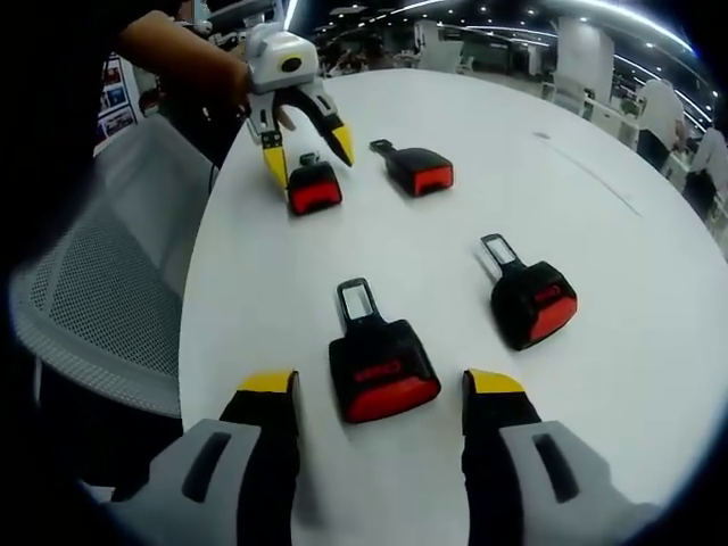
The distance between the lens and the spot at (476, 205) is 21 cm.
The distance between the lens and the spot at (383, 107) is 48 cm.
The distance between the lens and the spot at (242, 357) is 15 cm.
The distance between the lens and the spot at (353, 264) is 18 cm.
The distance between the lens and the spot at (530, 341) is 11 cm.
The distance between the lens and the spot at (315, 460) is 10 cm.
